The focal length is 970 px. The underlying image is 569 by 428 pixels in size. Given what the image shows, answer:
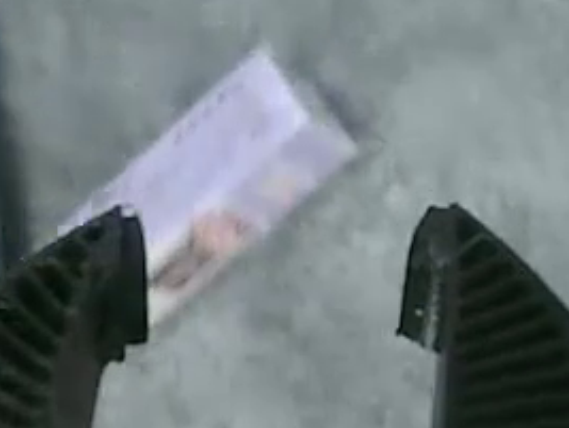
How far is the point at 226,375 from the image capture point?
173mm

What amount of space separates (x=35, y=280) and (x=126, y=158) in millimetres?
45

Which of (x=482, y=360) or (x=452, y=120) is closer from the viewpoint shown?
(x=482, y=360)

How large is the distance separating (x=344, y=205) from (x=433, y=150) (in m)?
0.017

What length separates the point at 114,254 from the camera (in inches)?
4.52

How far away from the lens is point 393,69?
0.478 ft

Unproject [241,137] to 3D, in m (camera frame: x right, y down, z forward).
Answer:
(-0.006, -0.011, 0.138)

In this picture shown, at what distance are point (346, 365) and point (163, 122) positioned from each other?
2.14 inches

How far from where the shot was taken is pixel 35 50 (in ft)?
0.472

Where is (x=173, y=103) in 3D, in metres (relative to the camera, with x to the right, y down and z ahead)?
(-0.017, -0.017, 0.148)

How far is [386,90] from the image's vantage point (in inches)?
5.80

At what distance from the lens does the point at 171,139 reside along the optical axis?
0.480ft

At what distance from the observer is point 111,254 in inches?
4.51

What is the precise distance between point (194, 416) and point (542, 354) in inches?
3.42

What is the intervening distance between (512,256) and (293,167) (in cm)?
3.5

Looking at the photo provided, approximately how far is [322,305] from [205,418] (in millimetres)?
32

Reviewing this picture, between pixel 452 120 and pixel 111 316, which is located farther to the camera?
pixel 452 120

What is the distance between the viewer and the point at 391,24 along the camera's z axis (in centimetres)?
14.2

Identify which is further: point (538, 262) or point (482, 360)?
point (538, 262)

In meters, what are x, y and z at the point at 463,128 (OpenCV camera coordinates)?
(0.027, -0.013, 0.150)

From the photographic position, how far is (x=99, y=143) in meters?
0.151
